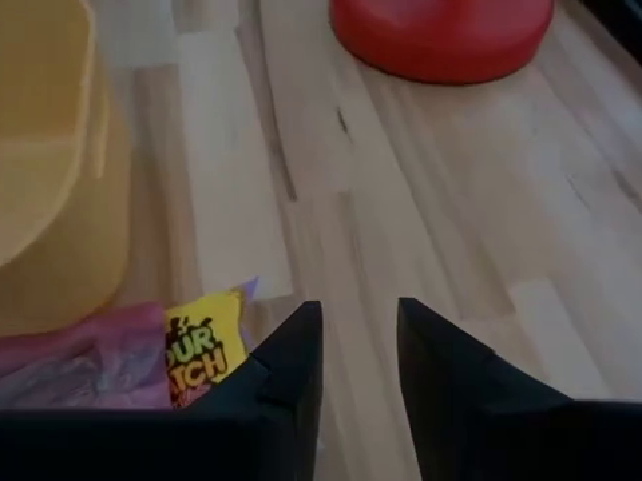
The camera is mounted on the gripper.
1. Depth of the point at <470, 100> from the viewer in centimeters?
Approx. 26.8 centimetres
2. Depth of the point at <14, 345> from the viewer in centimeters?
Approx. 16.9 centimetres
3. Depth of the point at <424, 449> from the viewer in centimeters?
Approx. 8.3 centimetres
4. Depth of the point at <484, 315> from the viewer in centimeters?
Approx. 19.8 centimetres
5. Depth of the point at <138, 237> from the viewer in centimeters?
Approx. 21.5 centimetres
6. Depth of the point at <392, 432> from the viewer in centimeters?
Approx. 17.2 centimetres
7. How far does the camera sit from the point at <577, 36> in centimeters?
Approx. 30.1 centimetres
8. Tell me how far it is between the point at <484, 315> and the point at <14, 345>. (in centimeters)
Approx. 19.9 centimetres
